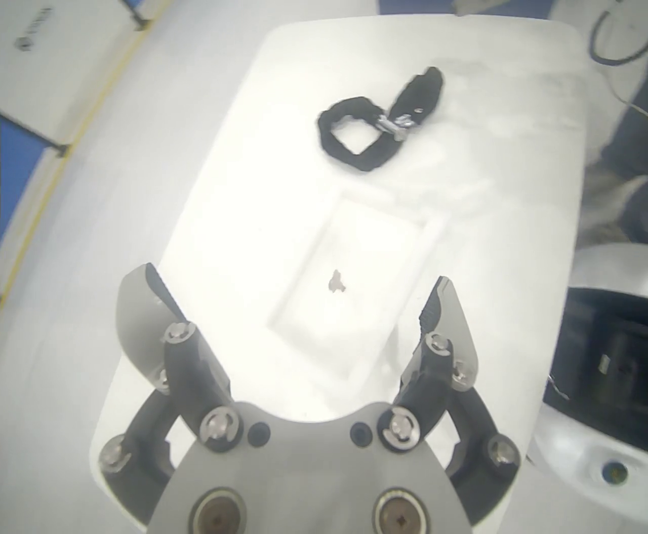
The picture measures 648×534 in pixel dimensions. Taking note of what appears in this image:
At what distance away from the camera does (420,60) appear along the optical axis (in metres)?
0.387

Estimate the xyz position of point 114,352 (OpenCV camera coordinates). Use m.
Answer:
(-1.128, 0.480, 1.305)

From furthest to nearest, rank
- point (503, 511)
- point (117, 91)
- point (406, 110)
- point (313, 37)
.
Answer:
point (117, 91) > point (313, 37) > point (406, 110) > point (503, 511)

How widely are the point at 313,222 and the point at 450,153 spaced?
21.8cm

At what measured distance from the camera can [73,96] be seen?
6.282 feet

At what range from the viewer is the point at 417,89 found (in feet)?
1.137

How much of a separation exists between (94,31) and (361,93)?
3.041 m

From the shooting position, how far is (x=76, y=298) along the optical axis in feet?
4.934

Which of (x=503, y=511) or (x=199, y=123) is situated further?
(x=199, y=123)

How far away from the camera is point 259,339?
1.159 feet

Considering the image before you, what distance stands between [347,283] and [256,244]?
16.4 cm

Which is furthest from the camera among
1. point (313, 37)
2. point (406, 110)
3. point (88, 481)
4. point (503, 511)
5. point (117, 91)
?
point (117, 91)

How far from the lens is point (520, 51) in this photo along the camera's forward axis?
33.8 cm

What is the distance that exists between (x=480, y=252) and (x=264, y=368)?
32.4 cm

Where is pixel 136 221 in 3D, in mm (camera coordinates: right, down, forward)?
(-1120, -287, 1486)

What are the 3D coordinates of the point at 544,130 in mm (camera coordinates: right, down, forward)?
(314, -187, 304)

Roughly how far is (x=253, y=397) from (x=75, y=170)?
263.0 cm

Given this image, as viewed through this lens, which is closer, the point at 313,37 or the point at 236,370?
the point at 236,370

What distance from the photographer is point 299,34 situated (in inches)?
19.25

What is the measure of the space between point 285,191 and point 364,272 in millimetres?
191

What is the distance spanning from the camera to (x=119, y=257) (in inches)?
57.52

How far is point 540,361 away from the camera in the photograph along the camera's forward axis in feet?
0.828
